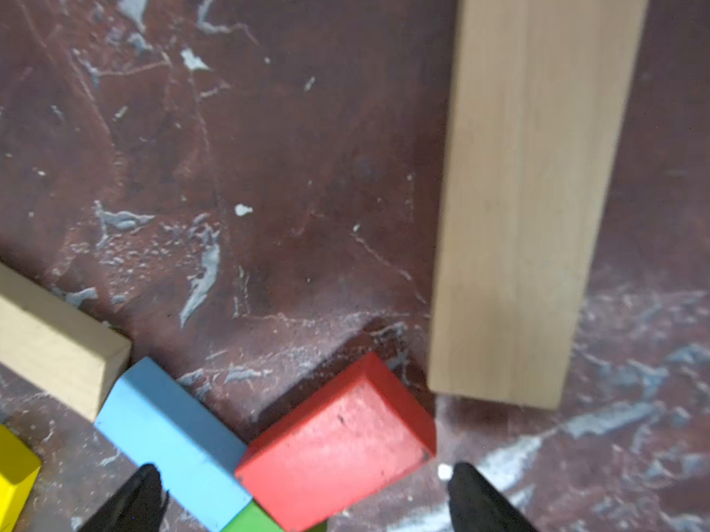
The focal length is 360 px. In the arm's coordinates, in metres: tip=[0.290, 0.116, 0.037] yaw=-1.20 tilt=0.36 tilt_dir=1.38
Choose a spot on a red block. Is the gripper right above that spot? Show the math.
Red block: at (356, 438)
Where the gripper would land: (319, 443)
Offset right in the image ~ 0.010 m
Offset up in the image ~ 0.005 m
Image right, in the arm's axes = (cos(yaw), sin(yaw)) = (cos(-1.20), sin(-1.20)) = (0.362, -0.932)
Image up, in the arm's axes = (-sin(yaw), cos(yaw)) = (0.932, 0.362)
Move = offset right * image right + offset up * image up = 0.010 * (0.362, -0.932) + 0.005 * (0.932, 0.362) = (0.008, -0.008) m
Goal = tip + move = (0.290, 0.116) + (0.008, -0.008) = (0.298, 0.108) m
Distance to move = sqrt(0.008**2 + (-0.008)**2) = 0.011 m
Lined up (within 0.02 m)? 0.011 < 0.02, so yes
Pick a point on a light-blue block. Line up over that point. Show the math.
Light-blue block: at (153, 420)
Where the gripper would land: (319, 443)
Offset right in the image ~ -0.060 m
Offset up in the image ~ -0.006 m, ignoring height (the point only appears above the landing spot because of the viewpoint)
Image right, in the arm's axes = (cos(yaw), sin(yaw)) = (cos(-1.20), sin(-1.20)) = (0.362, -0.932)
Image up, in the arm's axes = (-sin(yaw), cos(yaw)) = (0.932, 0.362)
Move = offset right * image right + offset up * image up = -0.060 * (0.362, -0.932) + (-0.006) * (0.932, 0.362) = (-0.027, 0.054) m
Goal = tip + move = (0.290, 0.116) + (-0.027, 0.054) = (0.263, 0.170) m
Distance to move = sqrt((-0.027)**2 + 0.054**2) = 0.060 m
Lined up before moving (within 0.02 m)? 0.060 >= 0.02, so no
